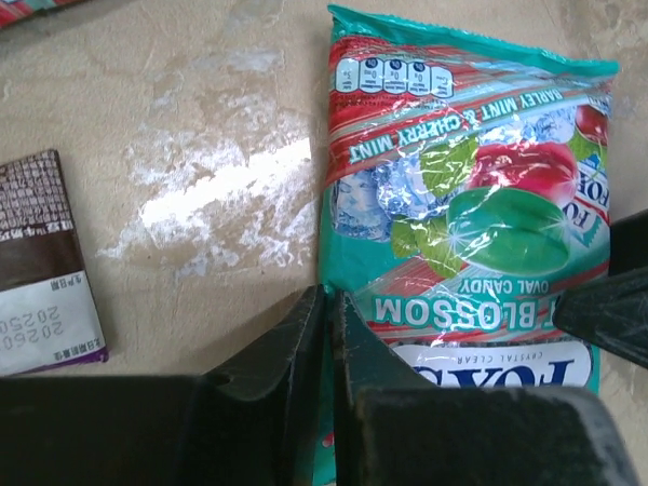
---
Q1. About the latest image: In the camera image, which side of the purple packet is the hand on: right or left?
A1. right

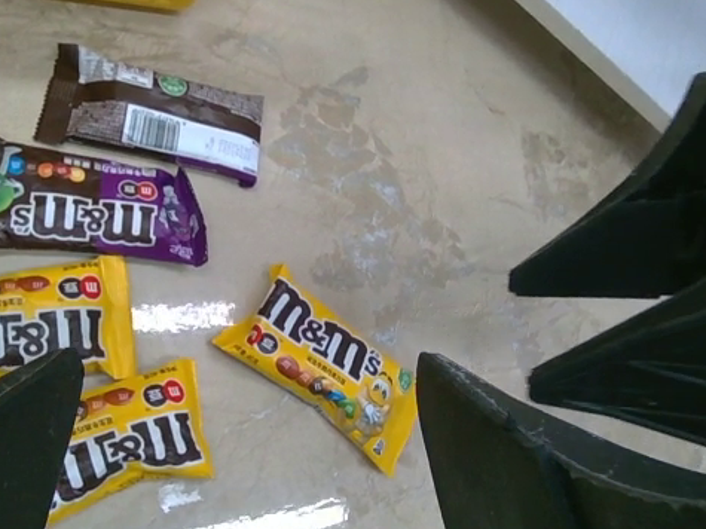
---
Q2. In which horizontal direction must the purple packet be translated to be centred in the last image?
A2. right

